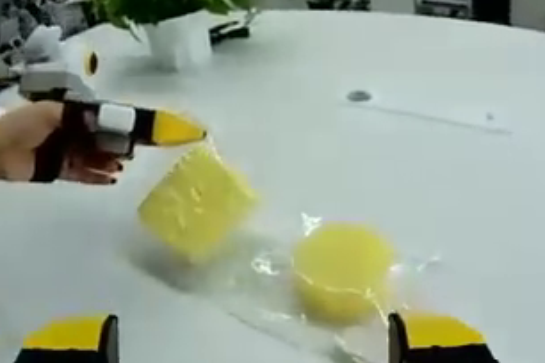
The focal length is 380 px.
- Suppose a tracker confused the two and placed the square silicone block at pixel x=198, y=203 at the round silicone block at pixel x=341, y=269's location. In the image, is its error toward the left or right?
Options: left | right
- right
- If a person looks straight into the lens, is the square silicone block at pixel x=198, y=203 on their left side relative to the round silicone block at pixel x=341, y=269?
Options: no | yes
- no
